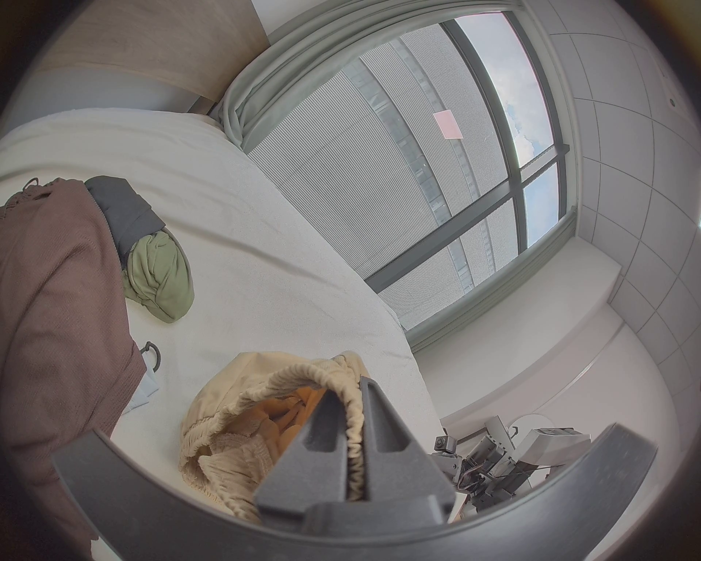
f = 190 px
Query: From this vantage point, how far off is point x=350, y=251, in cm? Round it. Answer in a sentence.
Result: From the viewpoint of this photo, point x=350, y=251 is 143 cm away.
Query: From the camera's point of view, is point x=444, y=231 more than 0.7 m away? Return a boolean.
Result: true
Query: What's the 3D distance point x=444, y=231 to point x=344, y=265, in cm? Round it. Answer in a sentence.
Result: Point x=444, y=231 and point x=344, y=265 are 88 cm apart.
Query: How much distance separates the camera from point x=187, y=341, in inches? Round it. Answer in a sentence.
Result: In camera coordinates, point x=187, y=341 has a depth of 8 in.
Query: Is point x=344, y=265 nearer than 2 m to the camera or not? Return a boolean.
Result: true
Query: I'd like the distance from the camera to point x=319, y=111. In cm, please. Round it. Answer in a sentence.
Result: Point x=319, y=111 sits 83 cm from the camera.
